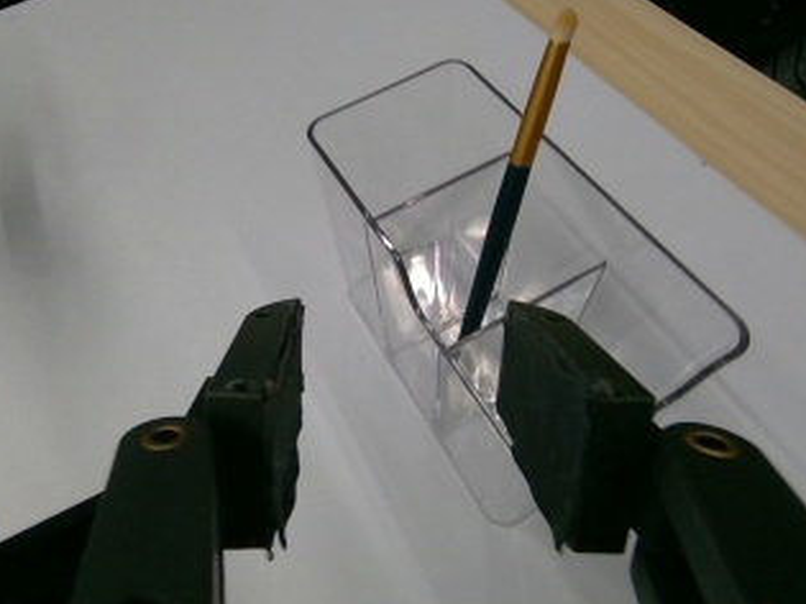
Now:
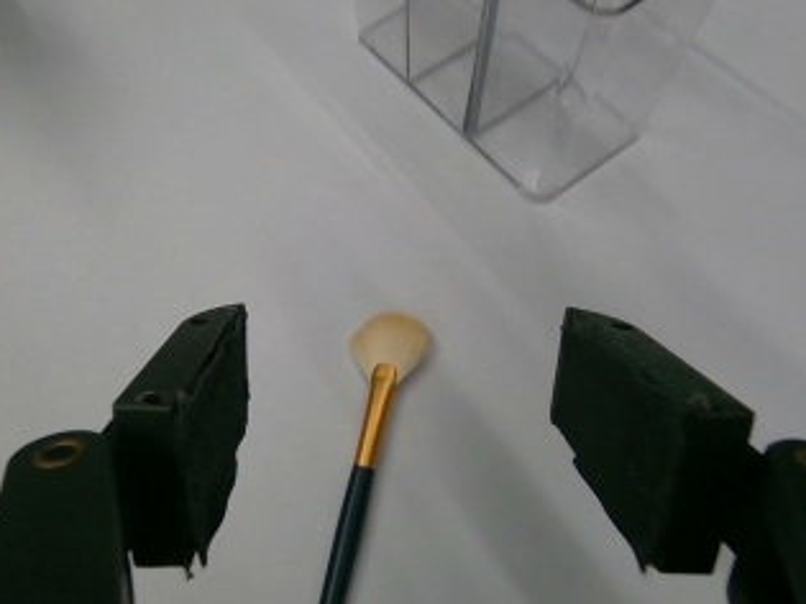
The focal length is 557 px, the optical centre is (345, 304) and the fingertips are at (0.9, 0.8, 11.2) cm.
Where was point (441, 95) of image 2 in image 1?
[414, 381]
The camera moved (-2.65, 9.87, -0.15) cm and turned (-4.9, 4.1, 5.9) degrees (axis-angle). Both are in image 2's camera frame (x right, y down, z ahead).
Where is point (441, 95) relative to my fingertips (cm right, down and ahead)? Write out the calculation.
Match in image 1: (414, 381)
Lens distortion: small
With the camera's turn undone = (414, 381) rotated by (4.9, -4.1, -5.9) degrees = (378, 327)
Shift in y = 327 − 95 = 232 px
Pixels from centre = 327 − 304 = 23 px
Depth = (focal length × move down − pixels from centre × move ahead) / shift = (557 × 9.87 − 23 × (-0.15)) / 232 = (5497.59 − (-3.45)) / 232 = 5501.04 / 232 = 23.7 cm
Right of the camera = (x − centre x) × depth / focal length = (441 − 345) × 23.7 / 557 = 4.1 cm
Down from the camera = (y − centre y) × depth / focal length = (95 − 304) × 23.7 / 557 = -8.9 cm
From the fingertips = (right, down, depth) − fingertips = (4.1, -8.9, 23.7) − (0.9, 0.8, 11.2) = (3.2, -9.7, 12.5) cm
Between the fingers? no
